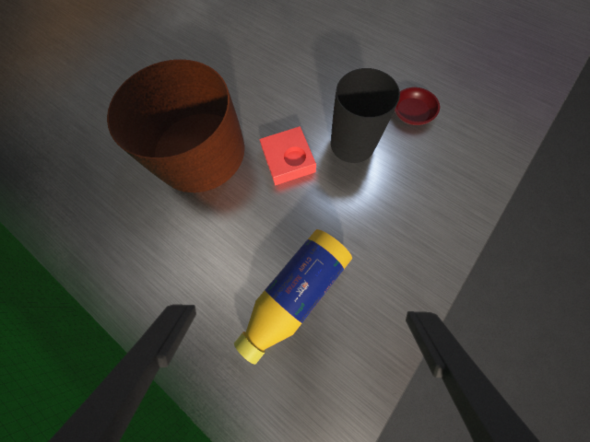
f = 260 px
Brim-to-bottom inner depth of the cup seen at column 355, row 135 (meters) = 0.088 m
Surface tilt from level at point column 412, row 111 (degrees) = 0 degrees
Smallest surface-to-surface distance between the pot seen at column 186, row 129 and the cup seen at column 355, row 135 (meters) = 0.115 m
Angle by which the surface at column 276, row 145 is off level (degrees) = 0 degrees
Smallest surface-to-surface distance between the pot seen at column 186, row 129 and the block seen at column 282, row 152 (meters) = 0.023 m
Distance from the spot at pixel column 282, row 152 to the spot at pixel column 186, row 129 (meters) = 0.153 m
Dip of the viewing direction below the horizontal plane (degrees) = 71 degrees
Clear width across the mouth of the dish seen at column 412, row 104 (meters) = 0.057 m
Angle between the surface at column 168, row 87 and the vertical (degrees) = 1 degree
